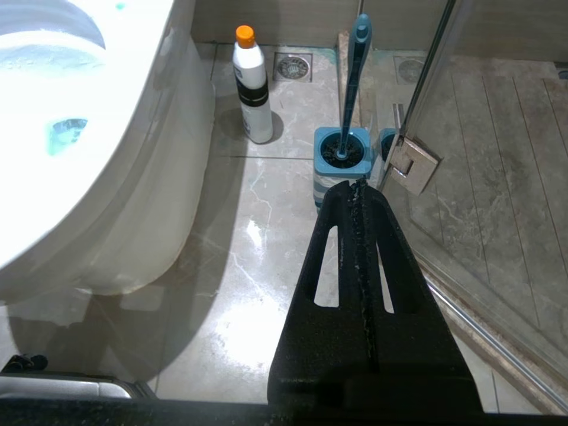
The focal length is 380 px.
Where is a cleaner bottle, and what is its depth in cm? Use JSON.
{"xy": [247, 54], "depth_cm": 65.6}
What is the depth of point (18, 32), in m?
0.519
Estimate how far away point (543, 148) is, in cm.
36.1
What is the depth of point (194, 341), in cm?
66.3
